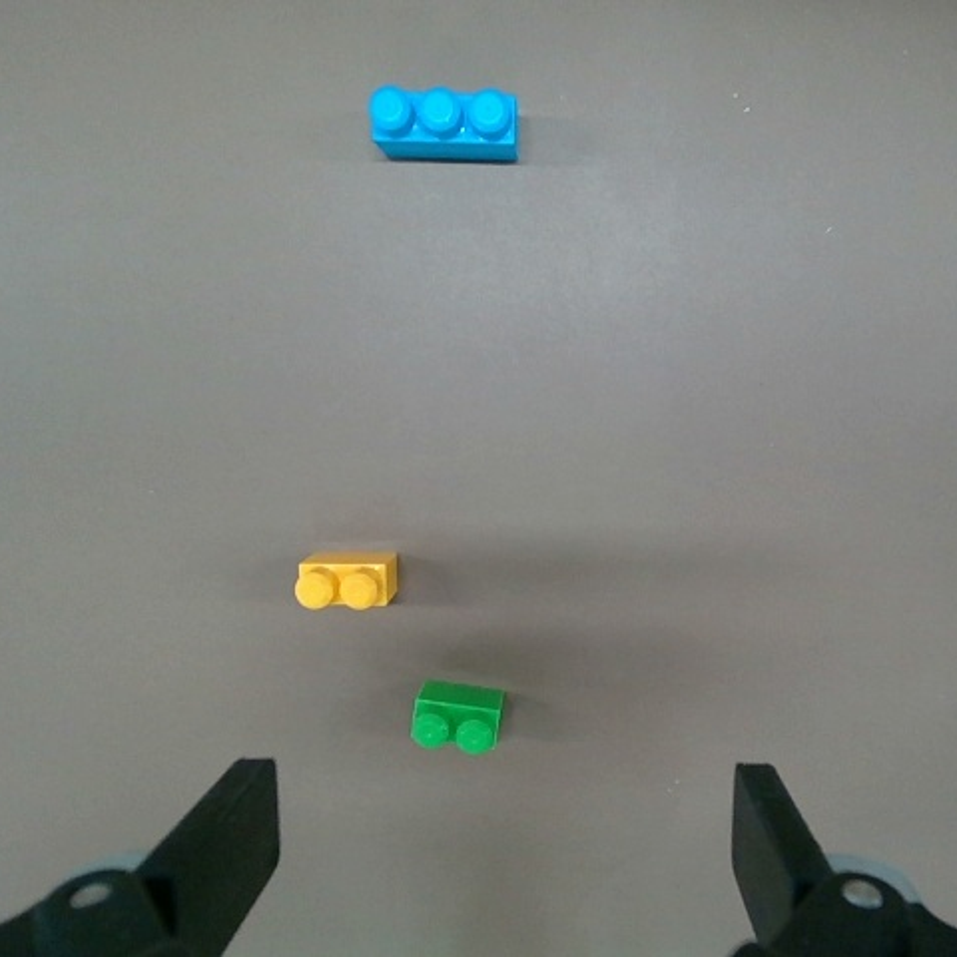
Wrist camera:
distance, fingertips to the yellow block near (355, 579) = 38.5 centimeters
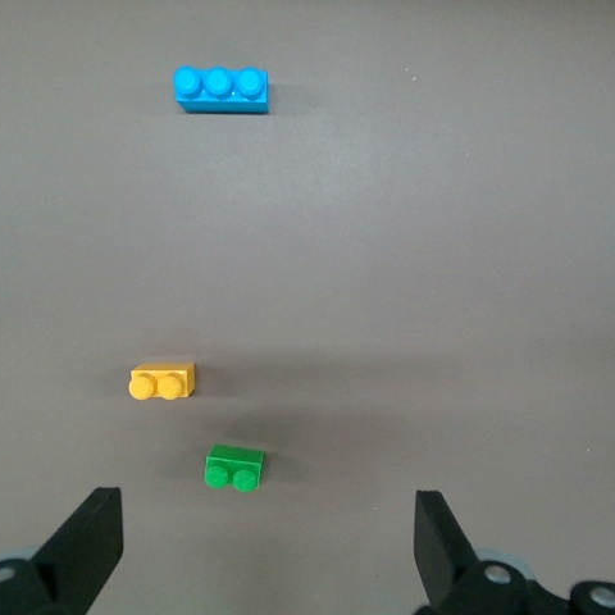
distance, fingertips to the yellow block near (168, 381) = 38.9 centimeters
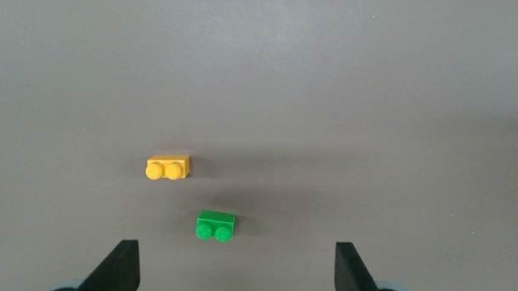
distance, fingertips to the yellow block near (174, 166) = 38.6 centimeters
